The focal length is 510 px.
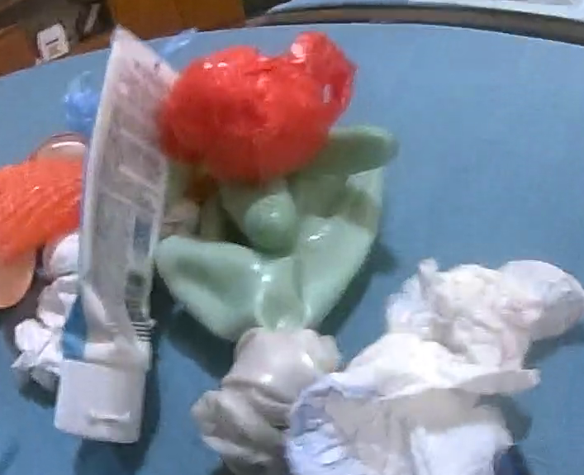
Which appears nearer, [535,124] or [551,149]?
[551,149]

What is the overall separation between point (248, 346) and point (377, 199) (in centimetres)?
9.5

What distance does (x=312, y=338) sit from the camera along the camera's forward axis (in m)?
0.13

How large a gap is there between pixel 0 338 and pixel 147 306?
9.9 cm

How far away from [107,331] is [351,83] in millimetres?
140

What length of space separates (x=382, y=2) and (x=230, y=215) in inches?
21.09

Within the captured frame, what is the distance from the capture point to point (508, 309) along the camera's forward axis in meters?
0.13

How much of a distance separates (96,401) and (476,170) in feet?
0.62

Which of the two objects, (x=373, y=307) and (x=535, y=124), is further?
(x=535, y=124)

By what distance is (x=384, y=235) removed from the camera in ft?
0.66

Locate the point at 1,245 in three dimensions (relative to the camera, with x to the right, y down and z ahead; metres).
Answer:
(-0.112, -0.002, 0.171)

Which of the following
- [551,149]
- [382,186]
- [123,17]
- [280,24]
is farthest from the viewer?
[123,17]

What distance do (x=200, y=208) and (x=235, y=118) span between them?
1.90 inches

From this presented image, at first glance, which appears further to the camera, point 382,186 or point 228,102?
point 382,186

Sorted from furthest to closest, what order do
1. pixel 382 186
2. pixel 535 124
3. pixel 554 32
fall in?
pixel 554 32
pixel 535 124
pixel 382 186

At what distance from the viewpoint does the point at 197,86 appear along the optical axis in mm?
166

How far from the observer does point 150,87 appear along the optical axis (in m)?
0.18

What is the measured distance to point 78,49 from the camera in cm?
254.8

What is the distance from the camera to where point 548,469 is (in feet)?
0.35

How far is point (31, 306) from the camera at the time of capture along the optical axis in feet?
0.72

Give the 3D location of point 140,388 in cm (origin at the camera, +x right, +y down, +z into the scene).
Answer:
(-4.7, 4.2, 14.3)

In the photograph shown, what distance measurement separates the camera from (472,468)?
9.9 centimetres

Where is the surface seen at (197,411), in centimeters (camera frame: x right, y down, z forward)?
(-2.5, 4.3, 12.4)
